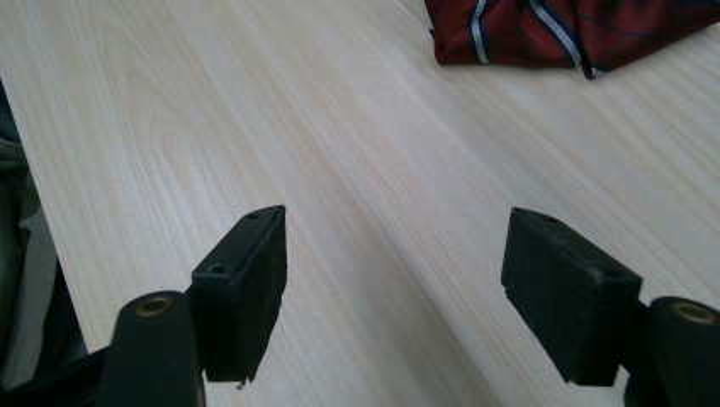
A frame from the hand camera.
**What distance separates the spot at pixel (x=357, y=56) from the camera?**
7.6 in

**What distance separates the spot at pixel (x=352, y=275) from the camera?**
6.2 in

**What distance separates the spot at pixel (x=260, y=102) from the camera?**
7.5 in

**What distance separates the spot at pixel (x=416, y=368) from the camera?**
5.7 in

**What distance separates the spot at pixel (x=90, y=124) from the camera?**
7.9 in

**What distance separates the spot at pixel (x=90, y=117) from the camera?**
7.9 in

